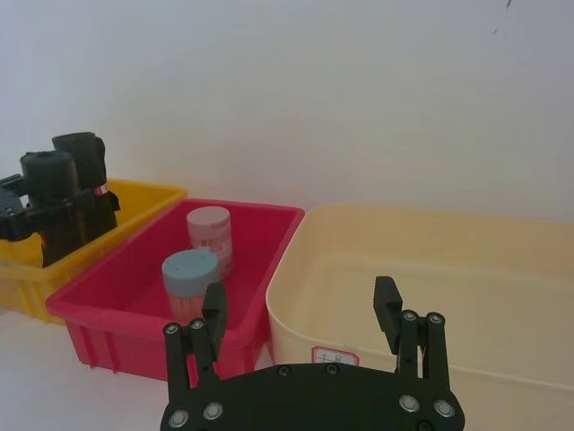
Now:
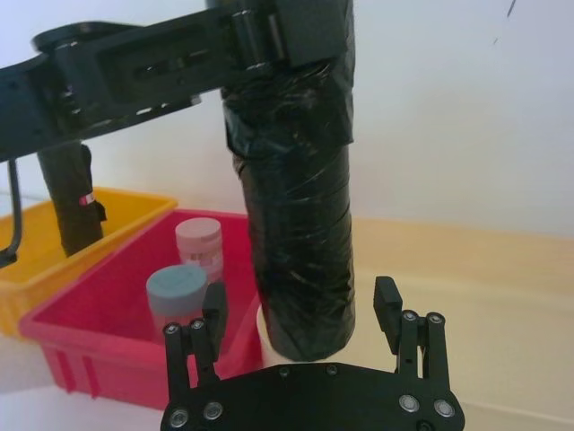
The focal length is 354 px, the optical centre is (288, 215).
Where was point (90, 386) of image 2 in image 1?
[111, 360]
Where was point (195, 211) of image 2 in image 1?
[204, 200]
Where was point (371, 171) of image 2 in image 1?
[375, 160]
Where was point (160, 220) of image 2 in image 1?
[171, 209]
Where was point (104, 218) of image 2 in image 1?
[118, 208]
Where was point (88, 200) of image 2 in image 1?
[103, 191]
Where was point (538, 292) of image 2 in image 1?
[537, 276]
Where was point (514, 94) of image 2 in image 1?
[514, 83]
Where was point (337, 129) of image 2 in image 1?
moved
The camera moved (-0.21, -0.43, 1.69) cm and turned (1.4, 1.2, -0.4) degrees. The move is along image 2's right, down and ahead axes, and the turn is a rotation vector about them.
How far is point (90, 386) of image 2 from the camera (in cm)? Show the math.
Same point in image 1: (111, 360)
Lens distortion: small
Without the rotation = (111, 360) rotated by (-1.4, -1.2, 0.4) degrees = (99, 371)
Disparity in y = 371 − 386 = -15 px
Pixels from centre = 371 − 215 = 156 px
Depth = (focal length × move down − pixels from centre × move ahead) / disparity = (354 × (-0.43) − 156 × 1.69) / (-15) = (-152.22 − 263.64) / (-15) = -415.86 / (-15) = 27.7 cm
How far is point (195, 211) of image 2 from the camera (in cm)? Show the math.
Same point in image 1: (204, 200)
Lens distortion: small
Without the rotation = (204, 200) rotated by (-1.4, -1.2, 0.4) degrees = (196, 208)
Disparity in y = 208 − 211 = -3 px, too small to triangulate
Depth by eye ≈ 46.3 cm
